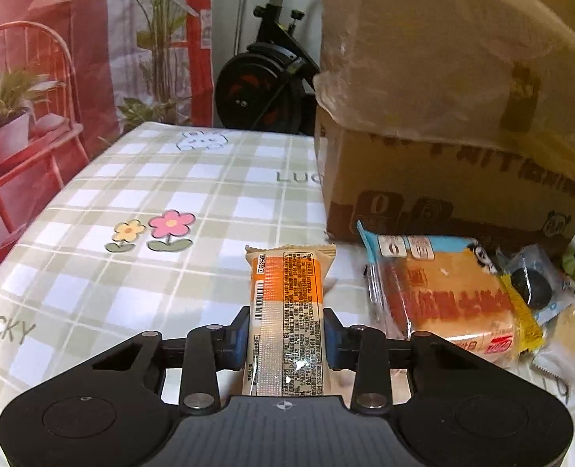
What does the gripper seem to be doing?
It seems to be picking up or putting down a packaged item on the table.

How far away does the checked tablecloth located at <142, 277> sit from the point where this was shot (mm)?
about 201 mm

How far from the camera would you say the point located at <287, 305> is (mm)?
about 130 mm

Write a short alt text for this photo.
Black gripper at an orange-and-white package on a checked tablecloth

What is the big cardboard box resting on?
The big cardboard box is resting on a table covered with a checked cloth.

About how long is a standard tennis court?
A standard tennis court is about 23.8 metres long.

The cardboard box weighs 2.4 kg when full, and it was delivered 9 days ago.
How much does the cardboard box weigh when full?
2.4 kg

what depth is the surface at <250, 161> at
I need it in mm.
about 342 mm

